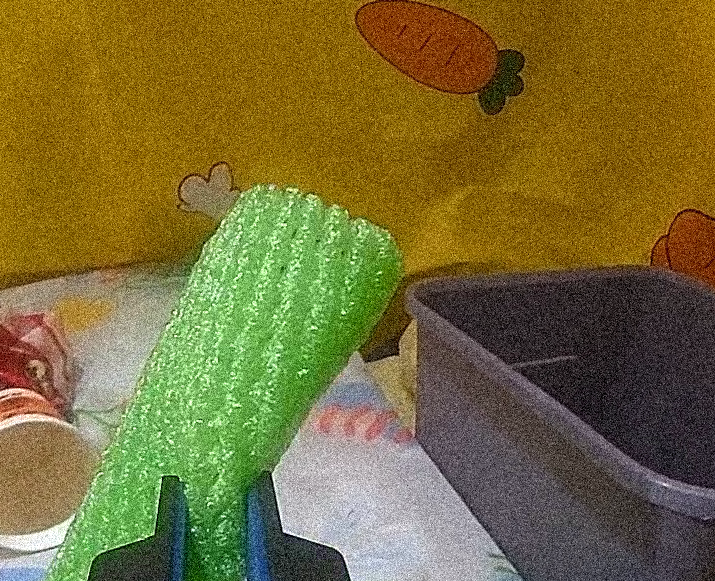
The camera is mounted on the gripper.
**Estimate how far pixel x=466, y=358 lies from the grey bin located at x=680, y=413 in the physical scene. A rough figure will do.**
24 cm

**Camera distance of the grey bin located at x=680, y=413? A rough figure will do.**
41 cm

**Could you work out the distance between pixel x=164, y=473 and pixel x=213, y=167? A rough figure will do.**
41 cm

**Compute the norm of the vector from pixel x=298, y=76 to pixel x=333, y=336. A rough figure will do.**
48 cm

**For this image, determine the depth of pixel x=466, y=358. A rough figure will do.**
28 cm

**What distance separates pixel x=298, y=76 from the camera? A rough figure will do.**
55 cm

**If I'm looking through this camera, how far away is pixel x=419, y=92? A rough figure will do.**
58 cm

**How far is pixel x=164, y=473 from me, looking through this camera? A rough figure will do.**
11 cm

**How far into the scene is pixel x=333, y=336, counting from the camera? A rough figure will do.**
11 cm

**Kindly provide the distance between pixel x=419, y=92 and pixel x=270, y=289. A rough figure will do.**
50 cm

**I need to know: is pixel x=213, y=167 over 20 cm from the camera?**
yes

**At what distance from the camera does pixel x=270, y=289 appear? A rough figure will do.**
12 cm

